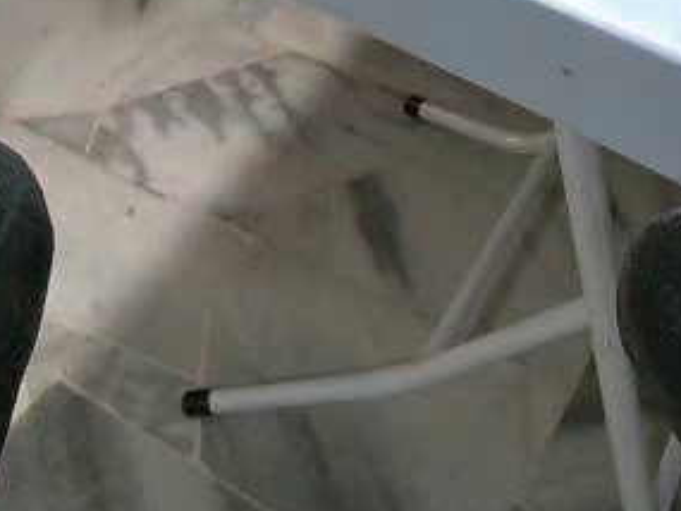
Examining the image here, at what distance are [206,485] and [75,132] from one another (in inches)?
17.78

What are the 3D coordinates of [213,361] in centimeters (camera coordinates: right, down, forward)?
(-12.9, 10.5, 98.5)

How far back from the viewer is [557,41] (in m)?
0.272

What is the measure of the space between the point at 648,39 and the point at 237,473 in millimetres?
747

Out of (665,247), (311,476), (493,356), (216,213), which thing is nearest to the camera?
(665,247)

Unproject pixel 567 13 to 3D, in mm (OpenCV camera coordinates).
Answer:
(62, -67, 265)

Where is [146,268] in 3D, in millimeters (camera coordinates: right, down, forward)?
(-208, 13, 1033)

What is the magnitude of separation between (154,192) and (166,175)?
0.027 m

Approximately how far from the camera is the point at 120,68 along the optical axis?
3.913 feet

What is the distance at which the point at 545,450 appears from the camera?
3.227ft

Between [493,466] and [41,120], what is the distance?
25.17 inches

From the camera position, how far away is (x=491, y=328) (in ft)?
3.408

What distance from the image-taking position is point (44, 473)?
91.5 cm

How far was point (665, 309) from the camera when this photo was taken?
0.328ft

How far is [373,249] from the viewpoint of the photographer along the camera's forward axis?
1073mm

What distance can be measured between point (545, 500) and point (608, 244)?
41.6 cm

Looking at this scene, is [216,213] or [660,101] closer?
[660,101]

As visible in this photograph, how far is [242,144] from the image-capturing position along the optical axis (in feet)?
3.738

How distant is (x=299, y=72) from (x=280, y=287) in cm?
32.2

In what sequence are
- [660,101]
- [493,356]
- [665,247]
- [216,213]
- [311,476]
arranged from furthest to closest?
[216,213]
[311,476]
[493,356]
[660,101]
[665,247]

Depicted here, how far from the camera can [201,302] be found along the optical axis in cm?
101.9

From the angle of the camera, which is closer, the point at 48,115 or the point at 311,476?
the point at 311,476
